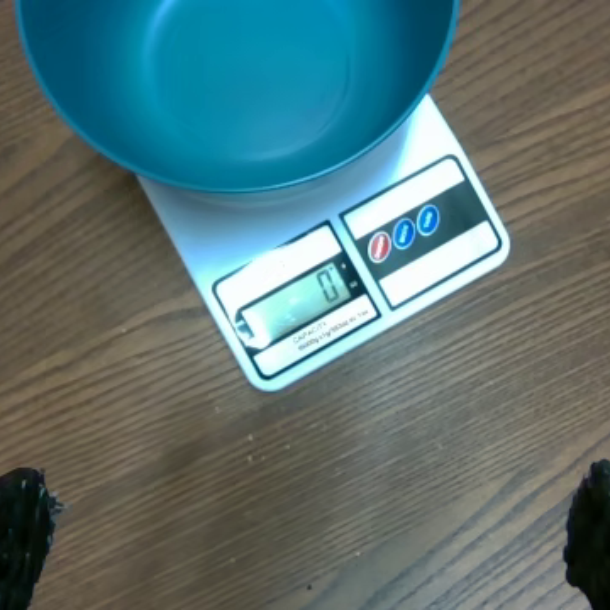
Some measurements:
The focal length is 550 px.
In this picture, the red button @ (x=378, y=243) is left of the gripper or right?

right

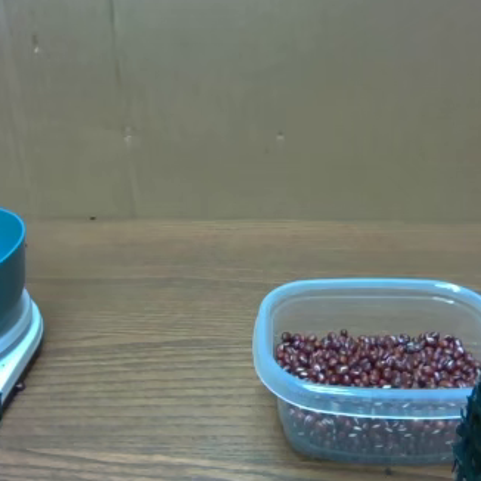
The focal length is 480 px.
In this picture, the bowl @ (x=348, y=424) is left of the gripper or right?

right

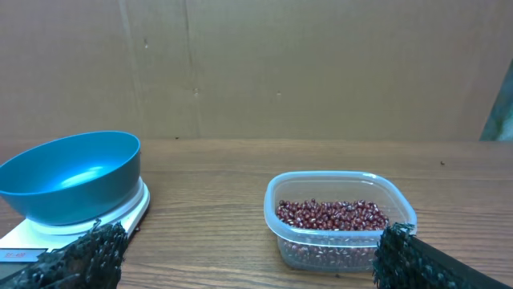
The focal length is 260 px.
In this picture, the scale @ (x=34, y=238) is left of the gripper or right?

left

